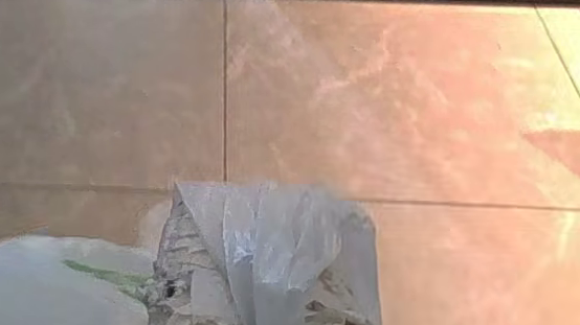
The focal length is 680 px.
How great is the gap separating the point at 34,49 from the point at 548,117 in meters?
0.899

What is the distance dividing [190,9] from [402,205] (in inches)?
23.45

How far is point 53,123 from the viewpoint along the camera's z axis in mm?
1067

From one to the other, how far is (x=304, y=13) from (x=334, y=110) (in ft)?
0.956

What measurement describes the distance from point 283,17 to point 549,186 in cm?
57.6

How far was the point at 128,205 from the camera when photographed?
3.164 feet

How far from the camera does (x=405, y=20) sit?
1400mm

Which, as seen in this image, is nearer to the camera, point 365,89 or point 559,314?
point 559,314

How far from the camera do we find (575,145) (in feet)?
3.901

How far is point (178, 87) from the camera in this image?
117.1cm

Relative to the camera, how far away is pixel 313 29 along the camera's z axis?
1343 mm

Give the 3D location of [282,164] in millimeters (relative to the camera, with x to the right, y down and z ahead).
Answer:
(-16, 5, 1063)

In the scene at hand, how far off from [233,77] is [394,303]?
50.9 centimetres

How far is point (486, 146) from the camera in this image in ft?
3.794

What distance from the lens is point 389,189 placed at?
1056 mm

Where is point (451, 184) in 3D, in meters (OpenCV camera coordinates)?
(0.239, 0.036, 1.081)

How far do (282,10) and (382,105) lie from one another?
31.7cm

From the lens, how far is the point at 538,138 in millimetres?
1190

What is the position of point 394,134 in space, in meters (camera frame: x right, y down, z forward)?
(0.162, -0.043, 1.150)

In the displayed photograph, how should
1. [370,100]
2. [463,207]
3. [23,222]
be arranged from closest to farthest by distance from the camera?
[23,222] < [463,207] < [370,100]

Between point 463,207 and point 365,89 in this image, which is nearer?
point 463,207

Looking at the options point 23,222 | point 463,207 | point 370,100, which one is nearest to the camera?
point 23,222
